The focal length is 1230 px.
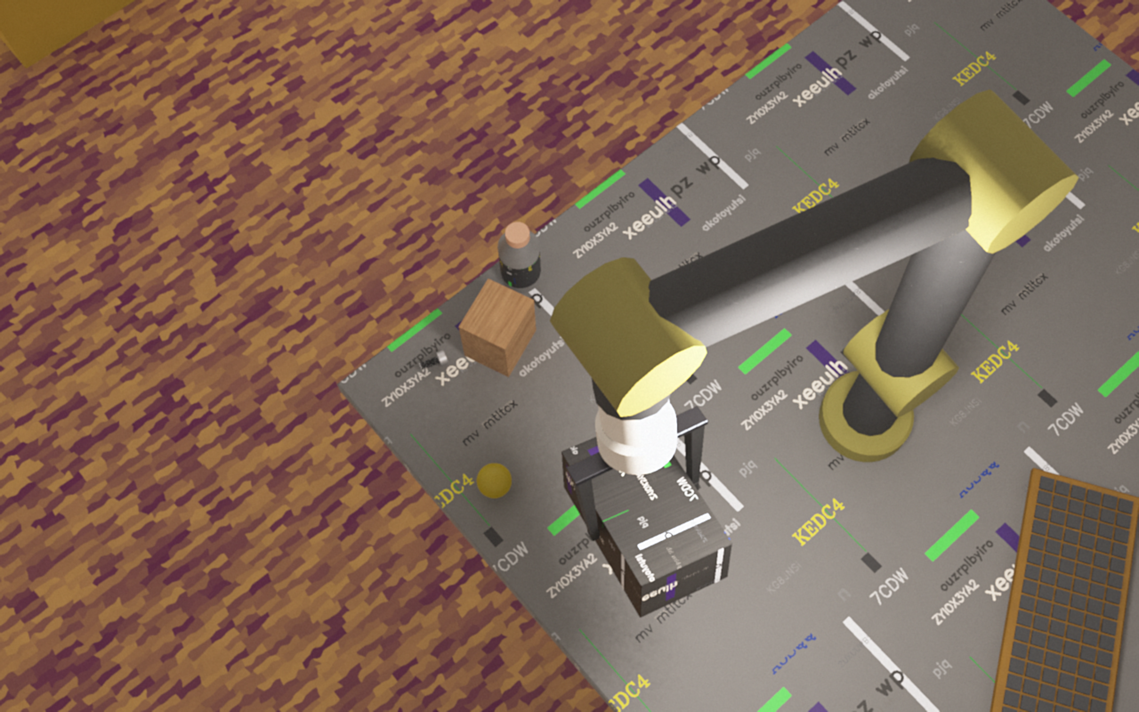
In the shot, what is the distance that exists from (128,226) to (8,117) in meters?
0.432

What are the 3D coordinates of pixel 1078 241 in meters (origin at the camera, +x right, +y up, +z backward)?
(0.681, 0.153, -1.646)

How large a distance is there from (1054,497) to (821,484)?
278mm

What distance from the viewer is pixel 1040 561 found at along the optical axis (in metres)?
1.458

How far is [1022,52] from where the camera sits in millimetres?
1767

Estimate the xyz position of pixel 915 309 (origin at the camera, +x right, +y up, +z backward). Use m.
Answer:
(0.326, 0.044, -1.161)

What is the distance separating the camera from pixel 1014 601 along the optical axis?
4.734 feet

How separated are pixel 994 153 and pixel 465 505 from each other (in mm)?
811

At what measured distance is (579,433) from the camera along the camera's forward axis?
5.059 feet

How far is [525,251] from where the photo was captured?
5.038ft

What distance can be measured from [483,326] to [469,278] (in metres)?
1.192

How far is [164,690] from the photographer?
233.9cm

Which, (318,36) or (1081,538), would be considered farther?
(318,36)

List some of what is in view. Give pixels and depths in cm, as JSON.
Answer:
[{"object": "bottle", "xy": [520, 258], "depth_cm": 153.9}, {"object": "bolt", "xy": [435, 360], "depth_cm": 156.8}]

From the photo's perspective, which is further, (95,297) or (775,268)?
(95,297)

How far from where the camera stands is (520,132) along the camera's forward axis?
282.7cm

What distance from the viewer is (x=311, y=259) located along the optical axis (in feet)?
8.859
